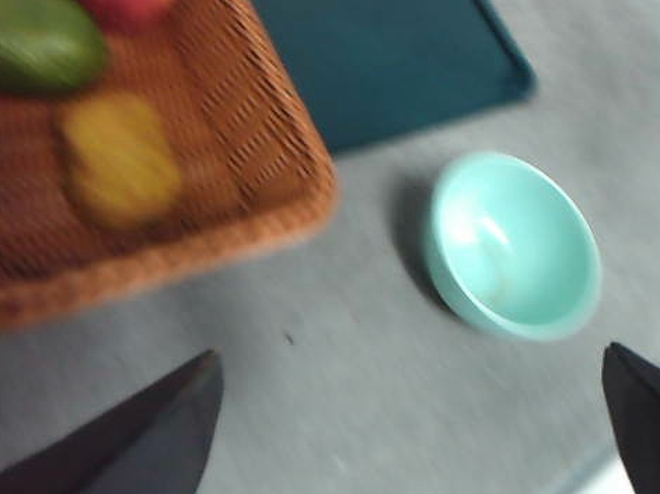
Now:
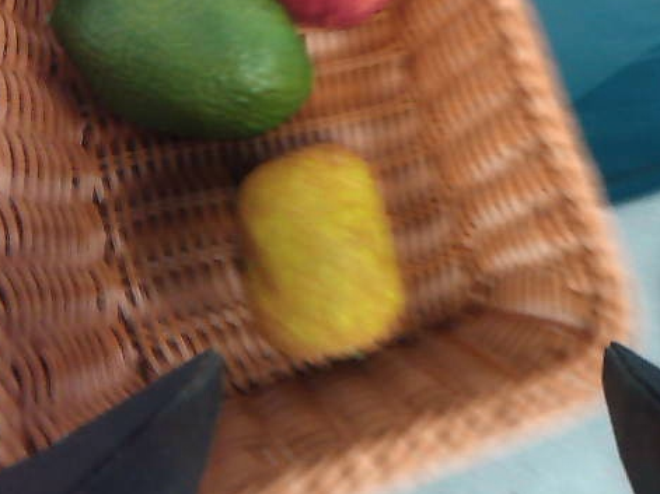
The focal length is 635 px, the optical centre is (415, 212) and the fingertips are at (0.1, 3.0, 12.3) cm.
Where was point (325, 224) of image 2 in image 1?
[124, 131]
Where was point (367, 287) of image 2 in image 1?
[157, 171]
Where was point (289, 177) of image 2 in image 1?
[97, 107]
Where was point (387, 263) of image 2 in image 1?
[170, 158]
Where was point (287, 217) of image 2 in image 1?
[97, 128]
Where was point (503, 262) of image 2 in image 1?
[260, 174]
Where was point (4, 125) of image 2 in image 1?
out of view
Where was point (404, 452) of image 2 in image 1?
[180, 251]
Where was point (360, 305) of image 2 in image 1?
[153, 182]
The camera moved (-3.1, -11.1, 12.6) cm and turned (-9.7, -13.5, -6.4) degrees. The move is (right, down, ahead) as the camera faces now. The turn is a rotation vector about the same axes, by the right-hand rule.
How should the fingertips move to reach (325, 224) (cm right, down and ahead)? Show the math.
Match in image 1: (124, 131)
Lens distortion: small
Corrected for the turn = (124, 131) rotated by (9.7, 13.5, 6.4) degrees = (299, 5)
Disparity in y = 5 - 224 = -219 px
Pixels from centre = 5 - 212 = -207 px
Depth = (focal length * move down - pixels from centre * move ahead) / disparity = (635 * (-11.1) - (-207) * 12.6) / (-219) = (-7048.5 - (-2608.2)) / (-219) = -4440.3 / (-219) = 20.3 cm
Right of the camera = (x - centre x) * depth / focal length = (325 - 415) * 20.3 / 635 = -2.9 cm
Down from the camera = (y - centre y) * depth / focal length = (224 - 212) * 20.3 / 635 = 0.4 cm
From the fingertips = (right, down, depth) - fingertips = (-2.9, 0.4, 20.3) - (0.1, 3.0, 12.3) = (-3.0, -2.6, 8.0) cm
If I closed now, would that point be between the fingertips? no
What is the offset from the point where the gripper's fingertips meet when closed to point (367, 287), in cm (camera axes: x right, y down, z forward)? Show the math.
Match in image 1: (157, 171)
Lens distortion: small
Corrected for the turn = (157, 171) rotated by (9.7, 13.5, 6.4) degrees = (326, 47)
Disparity in y = 47 - 287 = -240 px
Pixels from centre = 47 - 212 = -165 px
Depth = (focal length * move down - pixels from centre * move ahead) / disparity = (635 * (-11.1) - (-165) * 12.6) / (-240) = (-7048.5 - (-2079)) / (-240) = -4969.5 / (-240) = 20.7 cm
Right of the camera = (x - centre x) * depth / focal length = (367 - 415) * 20.7 / 635 = -1.6 cm
Down from the camera = (y - centre y) * depth / focal length = (287 - 212) * 20.7 / 635 = 2.4 cm
From the fingertips = (right, down, depth) - fingertips = (-1.6, 2.4, 20.7) - (0.1, 3.0, 12.3) = (-1.7, -0.6, 8.4) cm
If I closed now, would that point be between the fingertips? no
